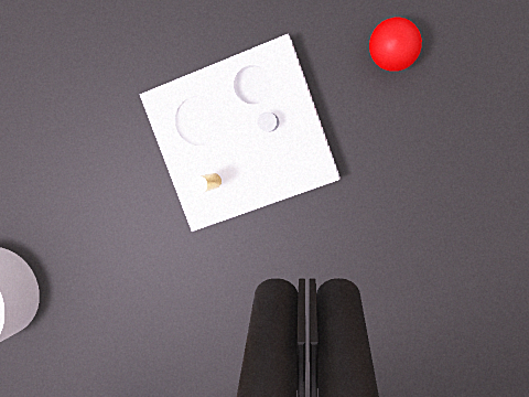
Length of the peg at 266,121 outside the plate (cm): 1.4 cm
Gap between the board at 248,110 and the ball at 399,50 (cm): 6.0 cm
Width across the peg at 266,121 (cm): 1.7 cm
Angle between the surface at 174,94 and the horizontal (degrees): 0 deg
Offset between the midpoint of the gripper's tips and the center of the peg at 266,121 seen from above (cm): 8.5 cm
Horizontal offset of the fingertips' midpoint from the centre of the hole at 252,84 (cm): 11.9 cm
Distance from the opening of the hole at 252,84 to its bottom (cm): 1.0 cm
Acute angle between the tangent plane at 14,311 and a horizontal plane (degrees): 90 deg
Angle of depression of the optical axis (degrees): 77 deg
